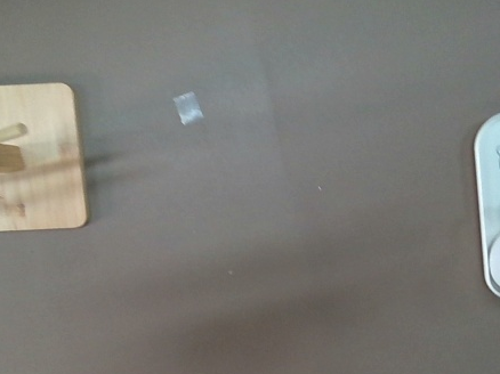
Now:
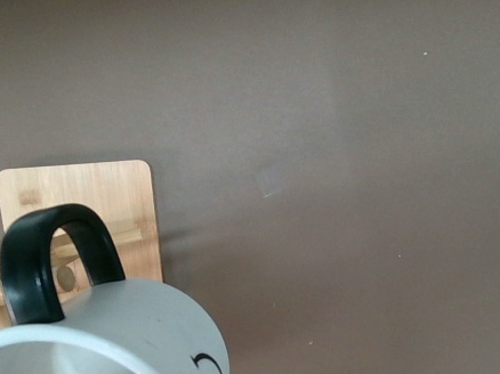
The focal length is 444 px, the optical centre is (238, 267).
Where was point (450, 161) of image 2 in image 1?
[373, 93]
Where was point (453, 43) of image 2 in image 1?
out of view
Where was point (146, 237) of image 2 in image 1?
[69, 160]
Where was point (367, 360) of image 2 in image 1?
[287, 293]
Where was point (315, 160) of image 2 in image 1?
[235, 88]
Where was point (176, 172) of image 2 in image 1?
[98, 97]
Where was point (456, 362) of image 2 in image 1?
[378, 300]
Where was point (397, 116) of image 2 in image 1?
[318, 46]
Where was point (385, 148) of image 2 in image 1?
[305, 78]
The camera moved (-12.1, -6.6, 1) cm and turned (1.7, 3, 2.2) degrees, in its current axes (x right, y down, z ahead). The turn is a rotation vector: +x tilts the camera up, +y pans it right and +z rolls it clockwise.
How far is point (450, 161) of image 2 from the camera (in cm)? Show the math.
Match in image 1: (373, 93)
Lens distortion: small
Without the rotation = (373, 93) rotated by (-1.7, -3, -2.2) degrees = (340, 106)
Shift in x = 340 − 450 = -110 px
Pixels from centre = 340 − 238 = 102 px
Depth = (focal length × move right − pixels from centre × move ahead) / shift = (444 × (-12.1) − 102 × 1) / (-110) = (-5372.4 − 102) / (-110) = -5474.4 / (-110) = 49.8 cm
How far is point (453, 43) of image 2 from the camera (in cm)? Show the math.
Match in image 1: out of view, so can't triangulate
Depth ≈ 47.0 cm
